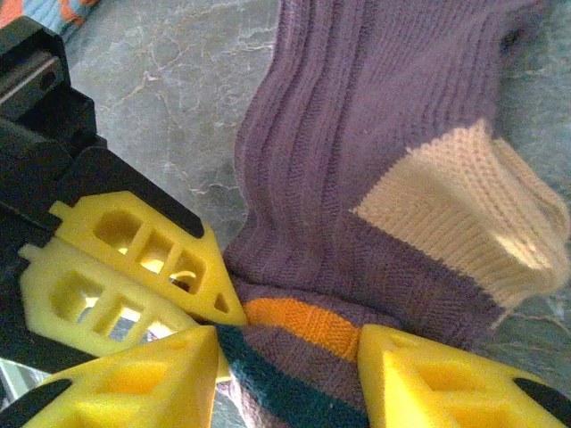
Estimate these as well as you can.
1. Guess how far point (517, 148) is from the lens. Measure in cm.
8.6 cm
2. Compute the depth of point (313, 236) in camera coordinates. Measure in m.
0.107 m
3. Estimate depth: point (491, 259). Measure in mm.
76 mm
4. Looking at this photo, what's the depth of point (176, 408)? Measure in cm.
6.2 cm
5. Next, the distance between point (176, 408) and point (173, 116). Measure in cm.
14.0 cm
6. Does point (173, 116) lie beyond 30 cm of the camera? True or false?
false
